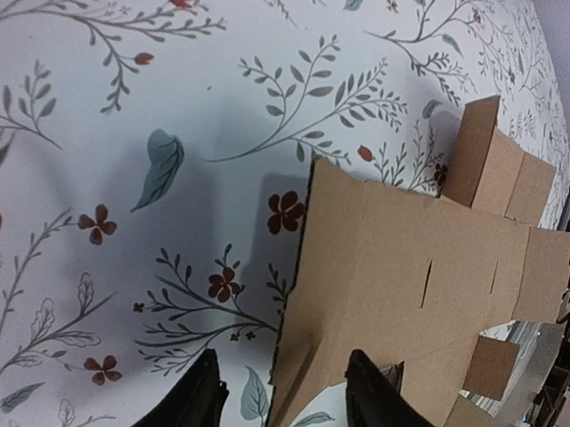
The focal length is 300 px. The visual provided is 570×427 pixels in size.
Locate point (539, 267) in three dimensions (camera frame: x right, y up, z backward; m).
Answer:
(0.260, -0.059, -0.227)

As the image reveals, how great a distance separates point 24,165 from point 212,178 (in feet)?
0.218

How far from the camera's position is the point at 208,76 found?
0.325ft

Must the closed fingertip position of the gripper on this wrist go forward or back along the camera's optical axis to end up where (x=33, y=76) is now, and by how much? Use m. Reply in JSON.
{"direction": "back", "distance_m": 0.022}

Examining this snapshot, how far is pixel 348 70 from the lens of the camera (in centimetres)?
12.6

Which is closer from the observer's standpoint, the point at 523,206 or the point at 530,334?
the point at 523,206

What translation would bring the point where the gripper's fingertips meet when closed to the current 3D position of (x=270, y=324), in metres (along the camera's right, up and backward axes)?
(-0.005, 0.005, -0.026)

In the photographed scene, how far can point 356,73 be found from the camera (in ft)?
0.421

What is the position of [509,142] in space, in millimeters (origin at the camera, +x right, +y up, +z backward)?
(169, 49, -178)

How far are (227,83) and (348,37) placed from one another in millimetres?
66

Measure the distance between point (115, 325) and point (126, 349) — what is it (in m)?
0.010

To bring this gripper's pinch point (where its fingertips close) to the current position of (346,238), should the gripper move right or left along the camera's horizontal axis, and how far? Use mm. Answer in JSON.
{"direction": "right", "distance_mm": 25}

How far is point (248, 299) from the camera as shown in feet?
0.371

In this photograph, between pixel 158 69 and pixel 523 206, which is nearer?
pixel 158 69

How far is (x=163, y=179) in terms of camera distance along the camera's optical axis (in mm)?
95

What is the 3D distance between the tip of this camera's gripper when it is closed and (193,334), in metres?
0.036

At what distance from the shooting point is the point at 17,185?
0.237 ft

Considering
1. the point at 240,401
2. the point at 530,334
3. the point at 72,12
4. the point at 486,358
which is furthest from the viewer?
the point at 530,334

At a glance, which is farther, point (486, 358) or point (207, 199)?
point (486, 358)

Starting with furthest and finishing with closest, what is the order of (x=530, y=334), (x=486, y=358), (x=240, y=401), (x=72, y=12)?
1. (x=530, y=334)
2. (x=486, y=358)
3. (x=240, y=401)
4. (x=72, y=12)

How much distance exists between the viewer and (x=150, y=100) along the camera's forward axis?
91 millimetres

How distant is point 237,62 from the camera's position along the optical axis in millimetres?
103

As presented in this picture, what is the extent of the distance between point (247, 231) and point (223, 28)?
0.256ft

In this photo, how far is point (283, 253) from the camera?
118 mm

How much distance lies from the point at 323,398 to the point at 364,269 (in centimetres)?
7.4

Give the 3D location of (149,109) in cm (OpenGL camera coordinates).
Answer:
(-4.4, 3.3, -9.1)
